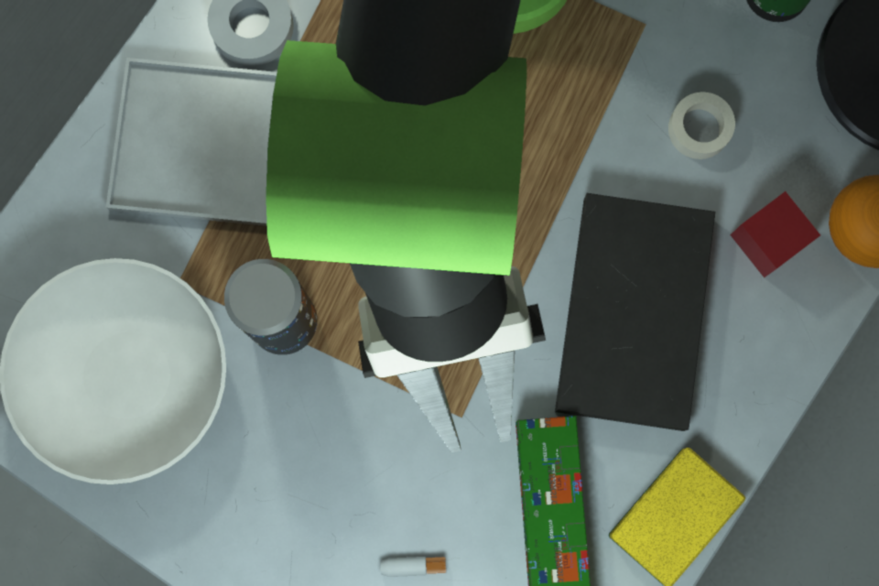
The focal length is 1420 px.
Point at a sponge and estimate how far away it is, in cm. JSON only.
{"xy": [677, 516], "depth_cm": 105.1}
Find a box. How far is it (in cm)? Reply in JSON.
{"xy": [635, 312], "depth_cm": 107.4}
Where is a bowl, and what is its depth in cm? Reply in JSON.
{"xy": [113, 371], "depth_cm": 108.9}
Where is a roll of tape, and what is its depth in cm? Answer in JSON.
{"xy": [255, 46], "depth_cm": 111.2}
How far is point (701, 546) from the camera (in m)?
1.047
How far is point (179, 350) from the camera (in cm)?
109.0
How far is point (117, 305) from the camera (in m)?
1.090
